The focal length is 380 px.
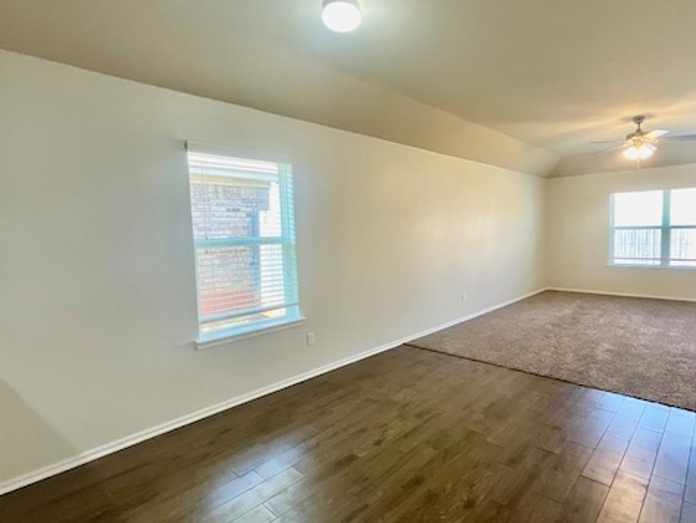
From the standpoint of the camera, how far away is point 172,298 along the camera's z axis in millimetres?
2911

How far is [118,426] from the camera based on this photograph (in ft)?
8.98

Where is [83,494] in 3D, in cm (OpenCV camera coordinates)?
(-141, 127, 231)

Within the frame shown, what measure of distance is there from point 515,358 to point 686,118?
3.58m

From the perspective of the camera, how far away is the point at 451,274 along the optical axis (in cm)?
519

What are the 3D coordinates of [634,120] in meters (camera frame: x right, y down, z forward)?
(3.37, -1.65, 4.00)

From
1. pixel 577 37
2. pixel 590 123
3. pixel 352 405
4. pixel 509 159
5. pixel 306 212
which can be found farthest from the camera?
pixel 509 159

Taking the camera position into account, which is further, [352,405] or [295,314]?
[295,314]

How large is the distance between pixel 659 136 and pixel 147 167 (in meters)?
4.89

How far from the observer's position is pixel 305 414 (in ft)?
9.71

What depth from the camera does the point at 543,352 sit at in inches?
151

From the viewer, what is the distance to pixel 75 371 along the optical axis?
2.58 meters

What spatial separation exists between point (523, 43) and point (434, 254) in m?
2.84

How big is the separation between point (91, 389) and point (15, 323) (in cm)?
57

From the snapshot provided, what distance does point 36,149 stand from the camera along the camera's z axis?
7.88ft

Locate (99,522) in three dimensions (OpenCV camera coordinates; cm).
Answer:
(-119, 128, 208)

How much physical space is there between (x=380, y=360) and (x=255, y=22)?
3.12m

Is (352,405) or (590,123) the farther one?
(590,123)

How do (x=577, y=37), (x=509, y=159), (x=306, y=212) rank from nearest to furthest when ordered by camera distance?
(x=577, y=37) → (x=306, y=212) → (x=509, y=159)

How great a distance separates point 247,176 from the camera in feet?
10.7

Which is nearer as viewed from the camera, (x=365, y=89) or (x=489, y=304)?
(x=365, y=89)

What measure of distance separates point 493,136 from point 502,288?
8.81ft

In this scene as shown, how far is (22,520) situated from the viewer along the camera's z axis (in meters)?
2.16
